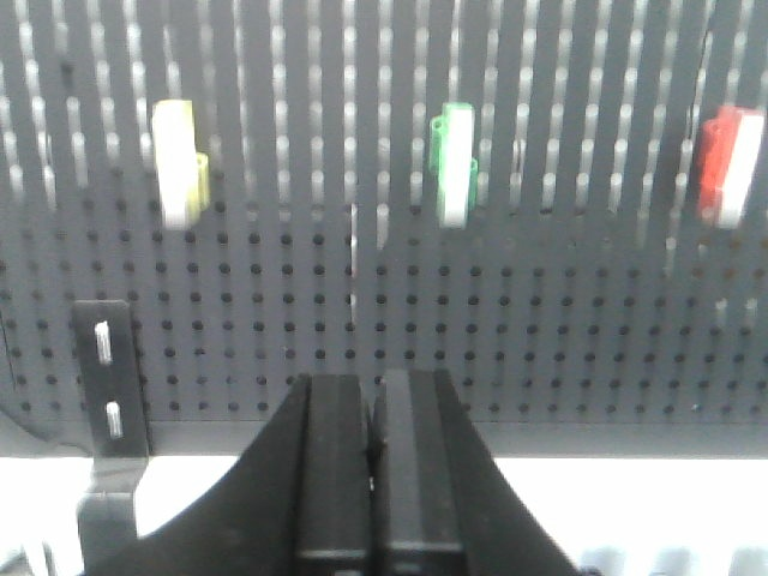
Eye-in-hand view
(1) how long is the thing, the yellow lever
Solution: 6.3 cm
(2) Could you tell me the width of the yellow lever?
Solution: 2.5 cm
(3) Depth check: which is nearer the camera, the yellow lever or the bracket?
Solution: the yellow lever
